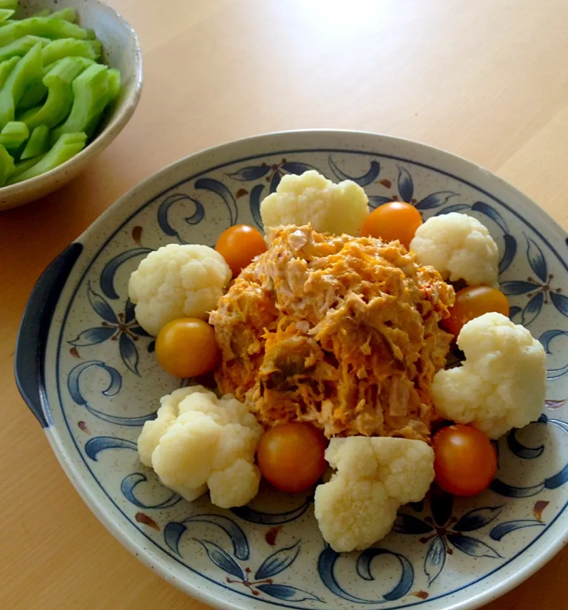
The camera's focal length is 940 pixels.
Query: Compare the green celery stick at column 54, row 156 with point column 209, row 464: which one is closer to the camera?
Result: The nearer one is point column 209, row 464.
Query: Measure the orange cherry tomato at column 292, row 456 to the cauliflower floret at column 203, row 447, straight line. [centimetres]
Result: Somewhere around 3.1 cm.
Query: Distance, the green celery stick at column 54, row 156 to the yellow cherry tomato at column 187, row 347 (centimetres)?
Result: Around 10.9 cm, point to point.
Query: Point column 548, row 432 from point column 205, row 347, distance (centimetres)?
Result: Approximately 13.1 cm.
Query: the camera and the cauliflower floret at column 203, row 447 more than 47 cm apart?
Result: No.
Query: Estimate how far from the lens the orange cherry tomato at column 292, row 456 is. [centimetres]
Result: 32.9 cm from the camera.
Query: How far from point column 126, row 221 is point column 209, row 464 (centimetres)?
Result: About 11.8 cm.
